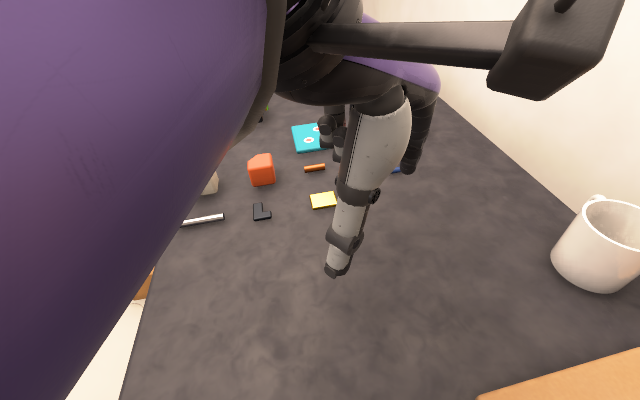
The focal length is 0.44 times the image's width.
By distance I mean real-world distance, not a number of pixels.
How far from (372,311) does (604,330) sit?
0.282 m

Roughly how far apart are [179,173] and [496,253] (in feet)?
1.676

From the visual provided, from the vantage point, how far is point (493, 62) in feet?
0.269

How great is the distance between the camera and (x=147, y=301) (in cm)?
42.9

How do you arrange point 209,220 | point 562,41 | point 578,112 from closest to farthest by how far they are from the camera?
point 562,41 < point 209,220 < point 578,112

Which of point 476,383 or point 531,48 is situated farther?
point 476,383

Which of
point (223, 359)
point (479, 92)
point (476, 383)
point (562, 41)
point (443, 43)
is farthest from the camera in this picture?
point (479, 92)

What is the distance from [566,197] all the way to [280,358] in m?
0.819

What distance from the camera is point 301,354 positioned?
36.2cm

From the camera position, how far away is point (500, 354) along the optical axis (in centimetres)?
34.8

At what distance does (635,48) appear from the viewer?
56.2 centimetres

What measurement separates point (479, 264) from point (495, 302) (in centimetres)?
6.1

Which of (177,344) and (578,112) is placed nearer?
(177,344)

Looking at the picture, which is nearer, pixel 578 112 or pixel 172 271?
pixel 172 271

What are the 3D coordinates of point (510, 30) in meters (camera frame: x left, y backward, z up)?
(-0.051, -0.078, 0.046)

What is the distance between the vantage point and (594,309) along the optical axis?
379 mm

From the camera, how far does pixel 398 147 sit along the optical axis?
232 millimetres

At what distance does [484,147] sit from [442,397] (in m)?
0.528

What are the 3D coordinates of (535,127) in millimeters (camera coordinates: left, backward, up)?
(-600, -813, 202)

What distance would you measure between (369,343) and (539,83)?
1.176 feet

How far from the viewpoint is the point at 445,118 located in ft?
2.491

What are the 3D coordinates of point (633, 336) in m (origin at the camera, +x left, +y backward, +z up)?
(-0.379, -0.353, -0.165)

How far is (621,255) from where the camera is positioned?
0.341 meters
